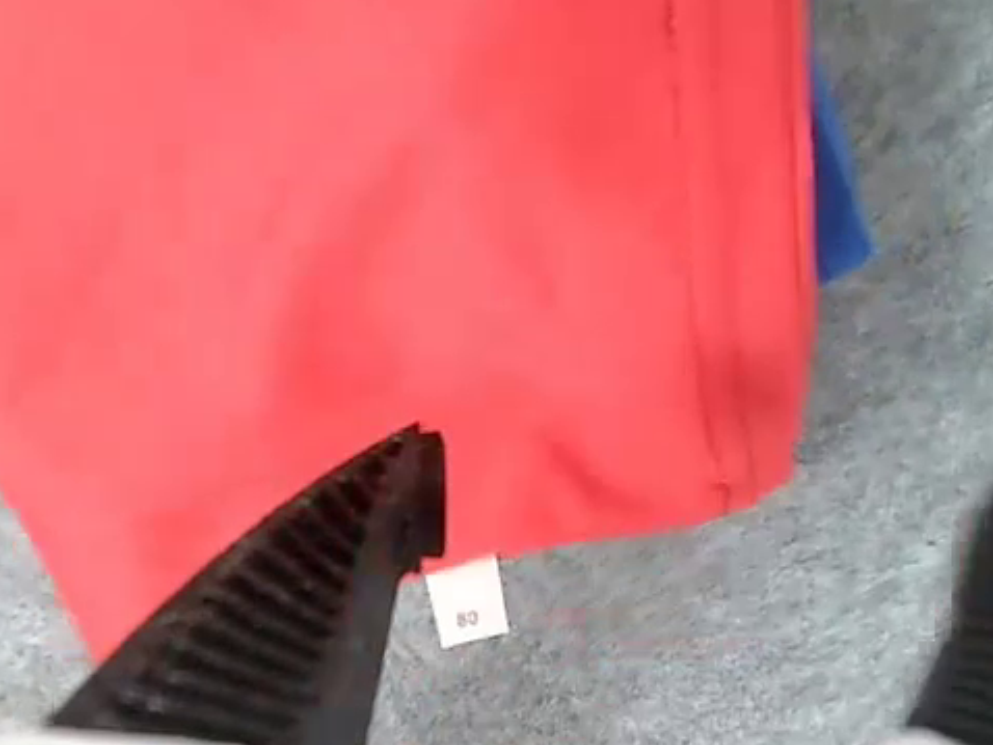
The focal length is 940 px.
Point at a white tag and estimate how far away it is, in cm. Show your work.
Position in the image: (466, 592)
Edge pixels: (432, 610), (501, 594)
Size in pixels = √((501 − 432)² + (610 − 594)²) = 71 px
Real size ≈ 1.9 cm
Distance from the camera = focal length × real size / size in pixels = 940 × 1.9 / 71 = 25.2 cm
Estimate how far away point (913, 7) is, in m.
0.211
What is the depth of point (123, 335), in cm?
18.4
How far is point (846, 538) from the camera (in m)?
0.251
